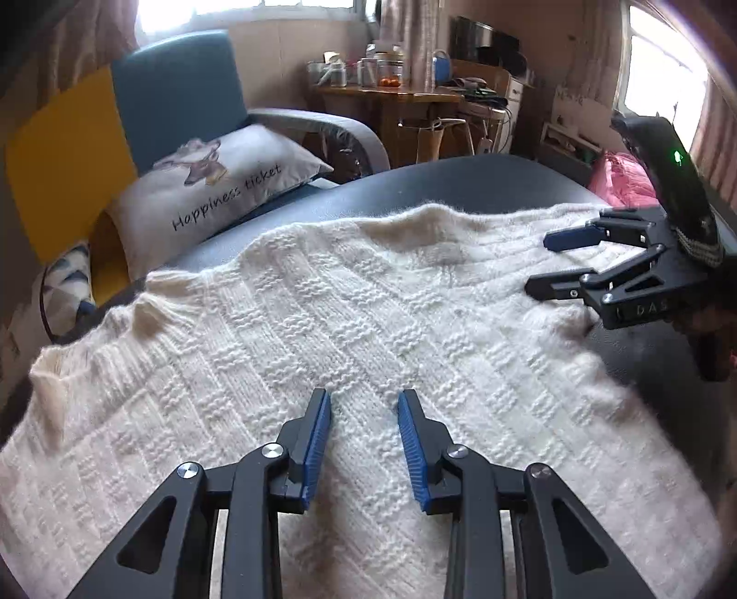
The actual distance between the spot at pixel [235, 322] and the spot at pixel [351, 122] is close to 21 inches.
The spot at pixel [235, 322] lies at roughly 6 inches from the camera.
Straight-line distance, the spot at pixel [573, 322] to the spot at pixel [165, 364]: 9 inches.
A straight line from the spot at pixel [487, 319] to the spot at pixel [441, 555] would be 5 inches long.
Between the spot at pixel [351, 122] and the spot at pixel [573, 322], the one that comes first in depth is the spot at pixel [573, 322].
Comparing the spot at pixel [165, 364] and the spot at pixel [487, 319], the smaller distance from the camera belongs to the spot at pixel [165, 364].
The spot at pixel [347, 389] has a depth from the camera of 5 inches.
The scene depth at the spot at pixel [441, 555] is 3 inches.
